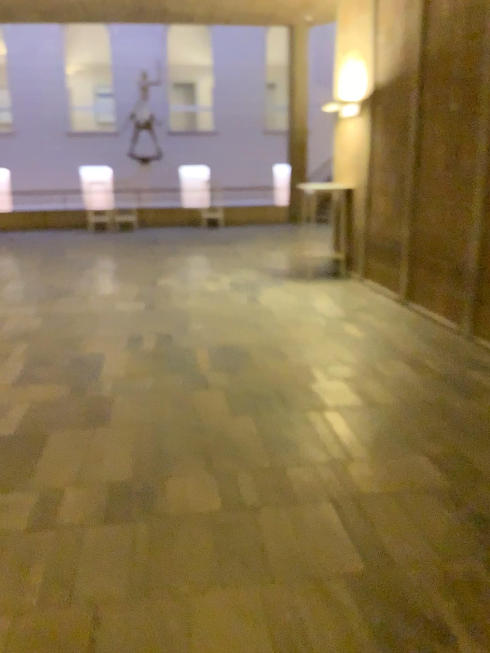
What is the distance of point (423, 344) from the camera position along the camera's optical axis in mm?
4496

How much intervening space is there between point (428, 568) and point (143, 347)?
299 centimetres

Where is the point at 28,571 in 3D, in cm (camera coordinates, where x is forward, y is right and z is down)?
(200, -78, 91)

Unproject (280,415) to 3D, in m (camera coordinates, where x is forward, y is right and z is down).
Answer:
(3.24, 0.21, 0.56)

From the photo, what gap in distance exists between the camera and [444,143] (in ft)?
15.4

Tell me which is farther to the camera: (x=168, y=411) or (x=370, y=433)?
(x=168, y=411)

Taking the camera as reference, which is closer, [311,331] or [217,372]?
[217,372]

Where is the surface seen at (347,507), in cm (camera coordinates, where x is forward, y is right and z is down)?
(234, 43, 79)

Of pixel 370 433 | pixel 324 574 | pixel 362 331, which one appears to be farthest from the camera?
pixel 362 331

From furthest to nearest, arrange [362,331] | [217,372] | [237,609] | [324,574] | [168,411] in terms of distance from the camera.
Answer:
[362,331] > [217,372] > [168,411] > [324,574] > [237,609]

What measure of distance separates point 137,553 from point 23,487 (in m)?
0.78

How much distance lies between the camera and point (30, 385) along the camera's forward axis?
376 cm

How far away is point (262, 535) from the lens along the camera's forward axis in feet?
7.10

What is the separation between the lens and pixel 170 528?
221 cm

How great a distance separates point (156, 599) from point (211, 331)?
3.12 metres

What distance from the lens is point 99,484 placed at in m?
2.53

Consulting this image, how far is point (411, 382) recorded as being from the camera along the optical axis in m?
3.70

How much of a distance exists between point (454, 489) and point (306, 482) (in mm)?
654

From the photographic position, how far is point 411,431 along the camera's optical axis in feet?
9.91

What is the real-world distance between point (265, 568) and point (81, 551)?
696 mm

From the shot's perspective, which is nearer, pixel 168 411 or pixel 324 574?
pixel 324 574

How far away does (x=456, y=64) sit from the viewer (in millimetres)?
4426

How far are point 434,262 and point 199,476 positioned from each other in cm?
329
